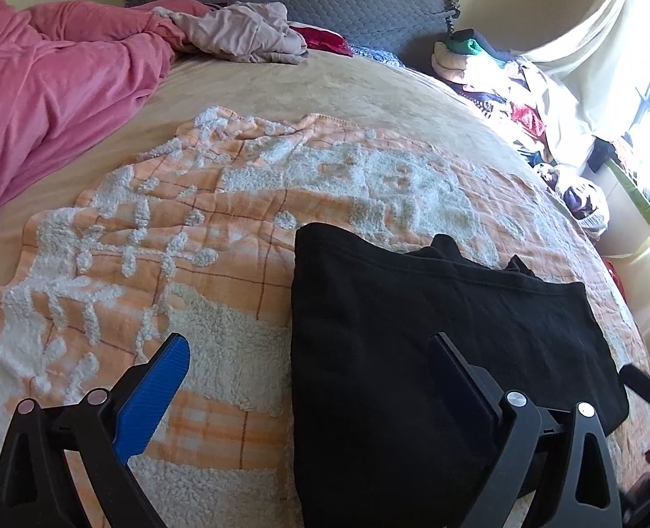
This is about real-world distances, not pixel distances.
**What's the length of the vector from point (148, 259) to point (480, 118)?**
123.5cm

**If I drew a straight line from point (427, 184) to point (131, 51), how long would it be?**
60.8cm

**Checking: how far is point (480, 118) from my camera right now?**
95.9cm

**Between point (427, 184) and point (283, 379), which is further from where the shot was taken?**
Point (427, 184)

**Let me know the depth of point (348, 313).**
19.8cm

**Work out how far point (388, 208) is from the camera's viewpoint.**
31.7cm

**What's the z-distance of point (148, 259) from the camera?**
19.7cm

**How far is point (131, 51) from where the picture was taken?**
36.2cm

